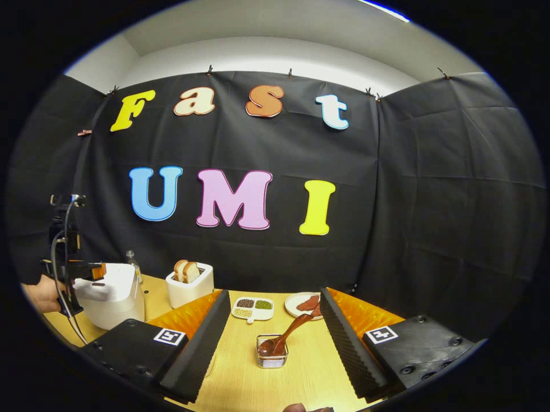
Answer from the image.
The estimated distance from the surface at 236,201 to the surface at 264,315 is 56.6 cm.
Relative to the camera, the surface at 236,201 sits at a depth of 82.8 cm.
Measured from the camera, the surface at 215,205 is 82.2 cm away.
